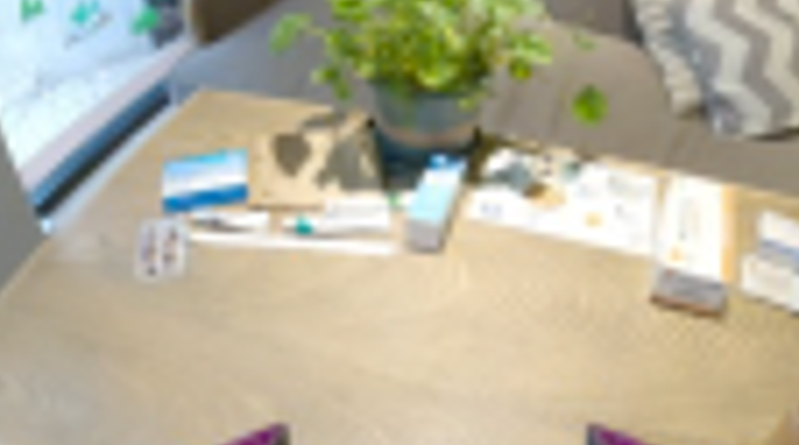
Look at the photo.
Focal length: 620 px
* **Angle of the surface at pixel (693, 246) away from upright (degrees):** 89
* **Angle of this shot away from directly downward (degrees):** 48
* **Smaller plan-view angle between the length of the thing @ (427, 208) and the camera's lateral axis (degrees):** 75
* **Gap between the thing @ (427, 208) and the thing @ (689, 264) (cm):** 21.2
